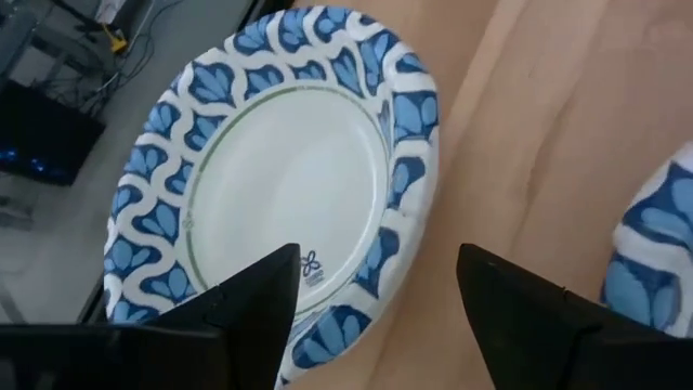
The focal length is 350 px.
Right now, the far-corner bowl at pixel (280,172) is 11 centimetres from the gripper tips.
